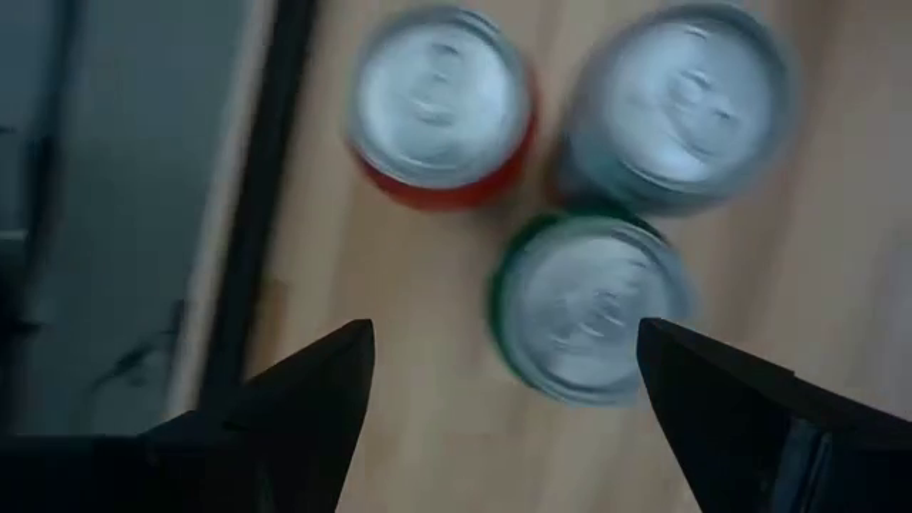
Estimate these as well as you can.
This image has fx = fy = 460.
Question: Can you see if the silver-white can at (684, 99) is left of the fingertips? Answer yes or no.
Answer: No

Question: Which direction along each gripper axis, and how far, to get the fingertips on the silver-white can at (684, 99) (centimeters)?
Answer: 5.2 centimeters to the right, then 5.4 centimeters up, then 3.8 centimeters forward

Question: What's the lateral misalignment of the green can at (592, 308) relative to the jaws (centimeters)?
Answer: 2.7 centimeters to the right

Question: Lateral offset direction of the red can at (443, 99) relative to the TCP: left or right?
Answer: Left

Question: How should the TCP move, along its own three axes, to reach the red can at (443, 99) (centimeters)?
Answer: 1.5 centimeters to the left, then 5.4 centimeters up, then 4.1 centimeters forward

